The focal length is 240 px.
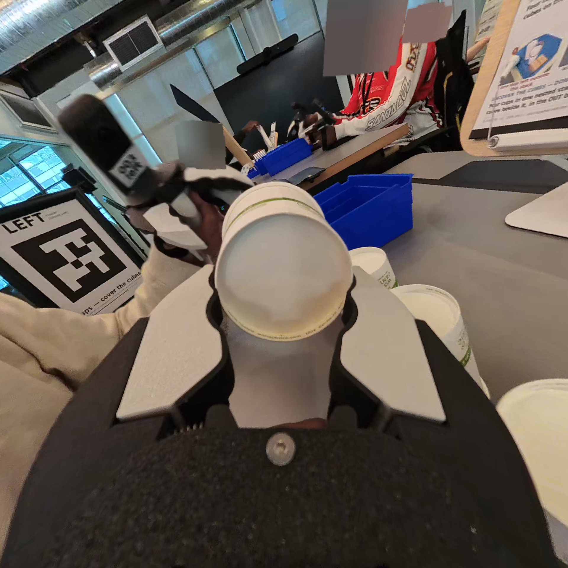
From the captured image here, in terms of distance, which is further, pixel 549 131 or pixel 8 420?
pixel 8 420

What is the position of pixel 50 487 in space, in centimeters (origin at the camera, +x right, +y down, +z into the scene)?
(-4.6, 4.0, 4.7)

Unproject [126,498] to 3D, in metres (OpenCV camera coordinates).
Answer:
(-0.028, 0.038, 0.042)

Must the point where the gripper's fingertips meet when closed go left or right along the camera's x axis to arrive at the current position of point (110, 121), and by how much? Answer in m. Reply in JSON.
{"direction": "left", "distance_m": 0.165}

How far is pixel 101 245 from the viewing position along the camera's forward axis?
1.992 feet

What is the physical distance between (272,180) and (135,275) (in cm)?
86.7

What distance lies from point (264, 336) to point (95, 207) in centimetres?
72.5

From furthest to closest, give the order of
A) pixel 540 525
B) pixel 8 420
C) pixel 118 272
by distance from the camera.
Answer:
1. pixel 118 272
2. pixel 8 420
3. pixel 540 525

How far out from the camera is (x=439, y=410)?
0.060 meters

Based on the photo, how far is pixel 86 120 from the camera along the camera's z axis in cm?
21.2

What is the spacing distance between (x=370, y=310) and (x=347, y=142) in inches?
48.90

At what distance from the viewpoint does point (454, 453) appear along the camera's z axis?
0.171 feet

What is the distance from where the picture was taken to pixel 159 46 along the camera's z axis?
3.255 meters

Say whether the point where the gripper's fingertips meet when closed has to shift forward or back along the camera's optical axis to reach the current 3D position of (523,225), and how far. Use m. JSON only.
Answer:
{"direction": "forward", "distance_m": 0.197}

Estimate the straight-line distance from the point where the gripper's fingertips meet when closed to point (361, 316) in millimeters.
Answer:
65

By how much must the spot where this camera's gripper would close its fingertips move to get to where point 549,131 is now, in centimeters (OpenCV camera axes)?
(27.2, -14.7, 10.0)

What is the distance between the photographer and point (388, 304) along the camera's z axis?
0.096 metres

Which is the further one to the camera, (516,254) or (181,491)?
(516,254)

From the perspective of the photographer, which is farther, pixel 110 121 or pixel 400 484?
pixel 110 121

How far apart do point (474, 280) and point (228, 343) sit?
39.2 centimetres

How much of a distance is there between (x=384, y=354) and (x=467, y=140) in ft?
1.369

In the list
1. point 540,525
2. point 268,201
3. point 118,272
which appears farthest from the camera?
point 118,272

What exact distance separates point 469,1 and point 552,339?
691.6 cm

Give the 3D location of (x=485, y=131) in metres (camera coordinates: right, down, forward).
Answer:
(0.264, -0.199, 0.312)

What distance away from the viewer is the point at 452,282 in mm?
323

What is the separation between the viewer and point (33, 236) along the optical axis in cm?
50.6

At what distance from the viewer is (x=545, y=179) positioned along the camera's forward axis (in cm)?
40.5
